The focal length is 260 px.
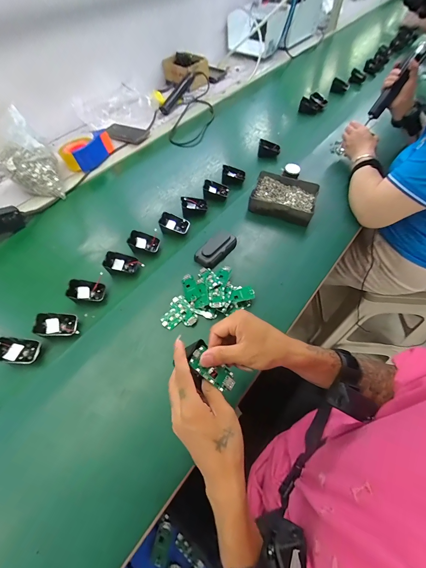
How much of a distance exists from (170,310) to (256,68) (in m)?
1.221

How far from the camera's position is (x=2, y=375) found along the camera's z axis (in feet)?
1.535

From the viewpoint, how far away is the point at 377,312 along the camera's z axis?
888 millimetres

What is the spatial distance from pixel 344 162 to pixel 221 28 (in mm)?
1075

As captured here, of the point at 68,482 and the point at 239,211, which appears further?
the point at 239,211

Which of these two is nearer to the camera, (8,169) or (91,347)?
(91,347)

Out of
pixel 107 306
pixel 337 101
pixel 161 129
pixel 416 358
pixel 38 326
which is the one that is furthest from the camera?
pixel 337 101

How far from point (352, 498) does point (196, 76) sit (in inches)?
52.47

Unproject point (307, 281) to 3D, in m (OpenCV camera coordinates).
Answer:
(0.285, -0.006, 0.777)

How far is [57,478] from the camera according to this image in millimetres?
393

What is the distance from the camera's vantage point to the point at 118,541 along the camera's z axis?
0.360 m

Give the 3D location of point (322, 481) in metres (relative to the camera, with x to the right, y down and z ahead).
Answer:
(0.137, 0.248, 0.322)

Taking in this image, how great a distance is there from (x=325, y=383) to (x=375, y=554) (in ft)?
0.622

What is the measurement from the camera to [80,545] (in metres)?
0.351

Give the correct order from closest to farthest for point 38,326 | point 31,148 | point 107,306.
point 38,326, point 107,306, point 31,148

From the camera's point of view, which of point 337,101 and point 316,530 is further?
point 337,101

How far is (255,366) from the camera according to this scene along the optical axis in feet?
1.067

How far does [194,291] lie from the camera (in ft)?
1.736

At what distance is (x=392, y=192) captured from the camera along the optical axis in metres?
0.584

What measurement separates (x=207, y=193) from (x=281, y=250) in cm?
24.8

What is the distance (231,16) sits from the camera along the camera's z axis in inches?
47.22

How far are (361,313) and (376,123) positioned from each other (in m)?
0.598

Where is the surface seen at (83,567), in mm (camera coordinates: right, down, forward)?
(-171, 372, 337)
